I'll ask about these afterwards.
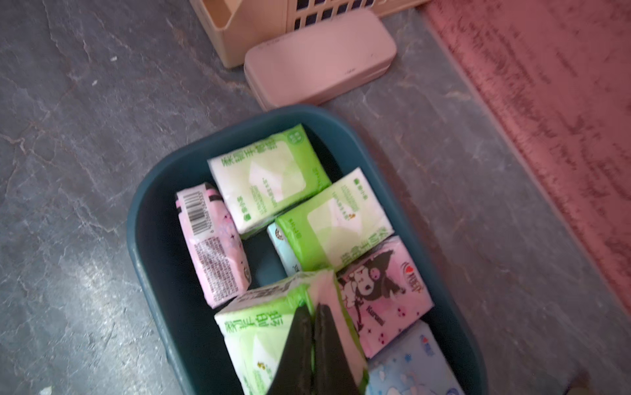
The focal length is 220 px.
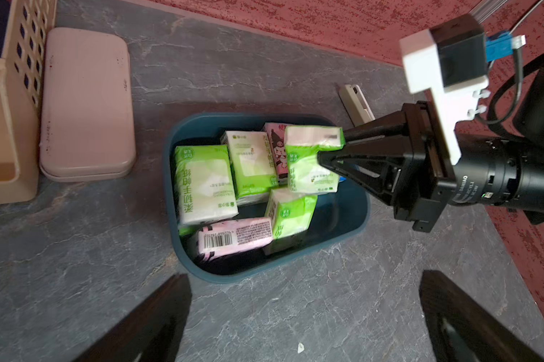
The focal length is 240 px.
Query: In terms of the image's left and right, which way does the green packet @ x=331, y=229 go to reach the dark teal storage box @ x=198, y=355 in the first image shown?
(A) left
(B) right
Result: (A) left
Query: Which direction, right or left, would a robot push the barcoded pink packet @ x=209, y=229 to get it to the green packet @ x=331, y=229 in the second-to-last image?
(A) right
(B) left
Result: (A) right
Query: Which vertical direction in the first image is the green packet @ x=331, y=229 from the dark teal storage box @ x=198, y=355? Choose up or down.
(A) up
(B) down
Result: (A) up
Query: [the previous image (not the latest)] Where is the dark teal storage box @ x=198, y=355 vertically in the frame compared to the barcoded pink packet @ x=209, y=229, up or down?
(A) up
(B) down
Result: (B) down
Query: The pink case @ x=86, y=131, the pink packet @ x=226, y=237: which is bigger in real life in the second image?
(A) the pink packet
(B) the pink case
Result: (B) the pink case
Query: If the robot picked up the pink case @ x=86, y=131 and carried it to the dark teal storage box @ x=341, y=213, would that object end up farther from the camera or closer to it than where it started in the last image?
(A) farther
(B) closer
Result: (A) farther
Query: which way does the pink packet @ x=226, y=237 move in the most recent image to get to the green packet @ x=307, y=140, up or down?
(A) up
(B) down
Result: (A) up
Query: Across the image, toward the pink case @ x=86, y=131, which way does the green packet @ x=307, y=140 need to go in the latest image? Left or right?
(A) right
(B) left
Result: (B) left
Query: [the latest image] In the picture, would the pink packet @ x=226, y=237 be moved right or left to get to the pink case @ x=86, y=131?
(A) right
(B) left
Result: (B) left
